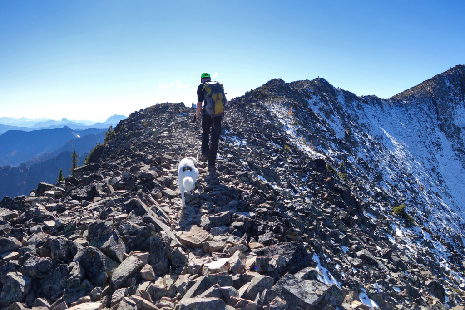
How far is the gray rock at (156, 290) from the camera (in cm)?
335.9
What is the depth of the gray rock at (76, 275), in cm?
339.8
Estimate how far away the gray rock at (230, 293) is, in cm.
323.4
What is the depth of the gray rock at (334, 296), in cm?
341.4
